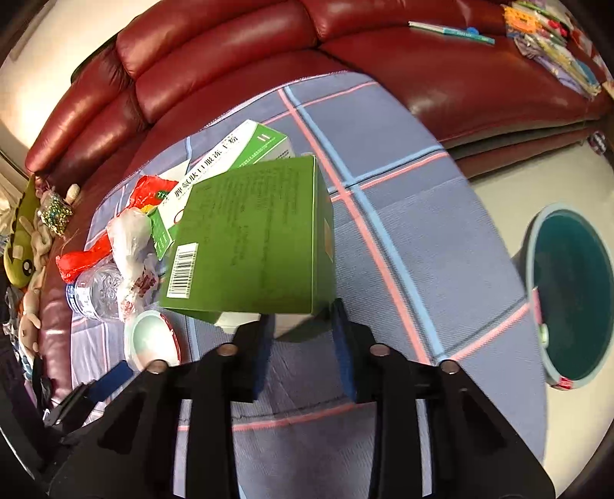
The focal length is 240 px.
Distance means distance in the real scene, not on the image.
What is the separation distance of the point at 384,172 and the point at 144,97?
0.951m

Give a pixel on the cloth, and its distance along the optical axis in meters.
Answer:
(403, 238), 0.160 meters

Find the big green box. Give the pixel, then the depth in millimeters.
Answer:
(253,238), 116 millimeters

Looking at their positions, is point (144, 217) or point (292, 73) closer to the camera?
point (144, 217)

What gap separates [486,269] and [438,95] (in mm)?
386

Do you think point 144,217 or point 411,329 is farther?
point 144,217

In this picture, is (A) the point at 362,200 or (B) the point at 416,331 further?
(A) the point at 362,200

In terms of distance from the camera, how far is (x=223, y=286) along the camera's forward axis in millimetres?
109

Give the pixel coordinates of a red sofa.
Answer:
(230, 50)

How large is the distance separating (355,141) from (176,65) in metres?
0.833

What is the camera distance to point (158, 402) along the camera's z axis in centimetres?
5.0

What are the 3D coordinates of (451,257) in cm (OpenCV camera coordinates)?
(10.4, 0.7, 14.3)

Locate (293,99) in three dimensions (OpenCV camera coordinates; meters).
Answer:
(-0.014, -0.206, 0.282)

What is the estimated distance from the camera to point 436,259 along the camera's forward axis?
0.478 ft

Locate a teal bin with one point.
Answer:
(571, 294)

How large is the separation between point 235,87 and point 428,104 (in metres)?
0.488

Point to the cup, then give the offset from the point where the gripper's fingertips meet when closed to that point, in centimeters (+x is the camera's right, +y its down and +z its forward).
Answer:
(151, 338), offset (-13.4, 4.3, 3.5)

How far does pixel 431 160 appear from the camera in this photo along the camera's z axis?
17.9 centimetres

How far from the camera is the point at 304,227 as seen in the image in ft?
0.366

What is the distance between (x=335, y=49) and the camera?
531 mm

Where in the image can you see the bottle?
[95, 291]

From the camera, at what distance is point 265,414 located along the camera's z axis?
0.133 metres

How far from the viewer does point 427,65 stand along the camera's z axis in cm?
35.9
